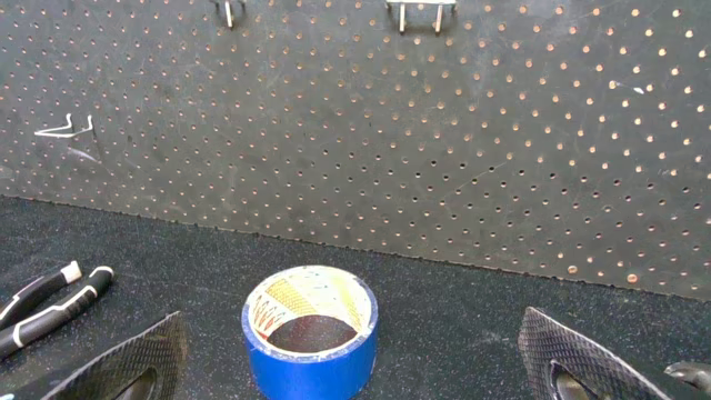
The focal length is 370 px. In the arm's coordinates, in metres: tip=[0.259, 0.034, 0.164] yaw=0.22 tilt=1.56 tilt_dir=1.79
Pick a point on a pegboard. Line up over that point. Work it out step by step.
Pegboard: at (467, 146)
Where the gripper would land: below the picture
Error right in the picture: about 0.096 m
Error up in the picture: about 0.234 m
Picture right, in the arm's axes = (cos(yaw), sin(yaw)) = (cos(0.22), sin(0.22)) = (0.976, 0.218)
Picture up, in the arm's axes = (-sin(yaw), cos(yaw)) = (-0.218, 0.976)
Move = error right * picture right + error up * picture up = 0.096 * (0.976, 0.218) + 0.234 * (-0.218, 0.976) = (0.043, 0.249) m
Target = tip + move = (0.259, 0.034) + (0.043, 0.249) = (0.302, 0.283) m
Length of the move = sqrt(0.043^2 + 0.249^2) = 0.253 m
Lined up before moving (within 0.02 m)? 0.253 >= 0.02, so no
